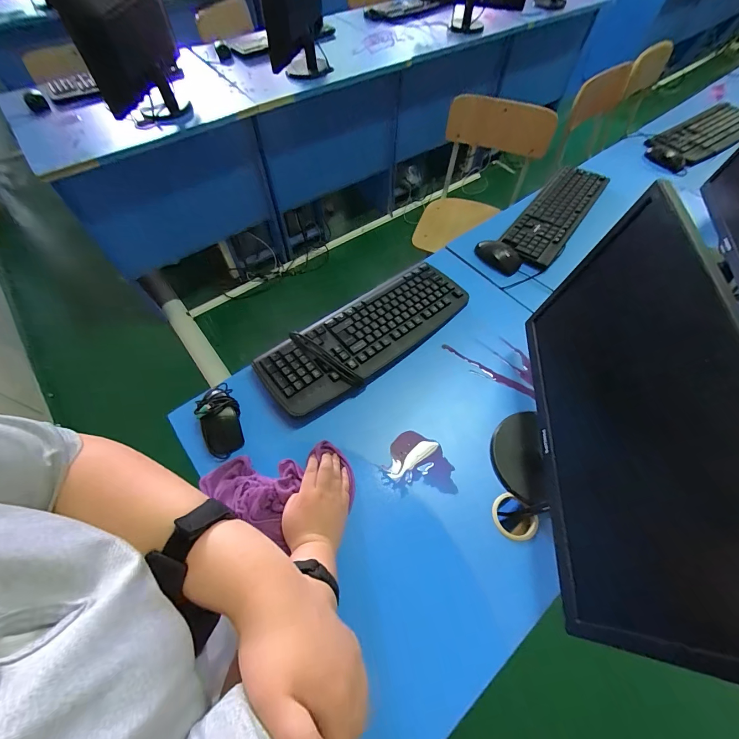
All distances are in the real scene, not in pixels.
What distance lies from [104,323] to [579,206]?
217.0 centimetres

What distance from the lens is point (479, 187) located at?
242.8 centimetres

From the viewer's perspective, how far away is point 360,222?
187.3 cm

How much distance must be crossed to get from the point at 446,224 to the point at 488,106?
379 millimetres

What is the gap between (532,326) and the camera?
0.595 meters

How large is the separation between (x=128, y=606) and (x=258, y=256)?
171.6 centimetres

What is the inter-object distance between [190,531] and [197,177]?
1.342 meters

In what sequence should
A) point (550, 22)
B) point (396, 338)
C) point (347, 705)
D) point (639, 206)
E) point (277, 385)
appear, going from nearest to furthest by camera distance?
point (347, 705) → point (639, 206) → point (277, 385) → point (396, 338) → point (550, 22)

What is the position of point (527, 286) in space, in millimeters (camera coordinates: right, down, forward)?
(359, -188, 774)

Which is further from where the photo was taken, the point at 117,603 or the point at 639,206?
the point at 639,206

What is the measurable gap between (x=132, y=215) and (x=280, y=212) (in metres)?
0.619

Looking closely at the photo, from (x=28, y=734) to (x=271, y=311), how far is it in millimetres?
1830

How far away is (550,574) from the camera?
487 mm

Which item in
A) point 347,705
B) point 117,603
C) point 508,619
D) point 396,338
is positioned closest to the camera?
point 117,603

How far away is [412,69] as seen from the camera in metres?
1.415

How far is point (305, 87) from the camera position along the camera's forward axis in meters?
1.235

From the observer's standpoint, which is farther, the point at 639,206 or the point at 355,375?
the point at 355,375

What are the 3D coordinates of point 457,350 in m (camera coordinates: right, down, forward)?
(0.177, -0.037, 0.688)

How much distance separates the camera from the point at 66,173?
3.574 feet

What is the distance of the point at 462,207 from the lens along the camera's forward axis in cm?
134.3

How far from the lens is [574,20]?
1748 millimetres

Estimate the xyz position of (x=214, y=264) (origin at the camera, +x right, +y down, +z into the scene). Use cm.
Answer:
(-73.9, -50.1, 163.3)
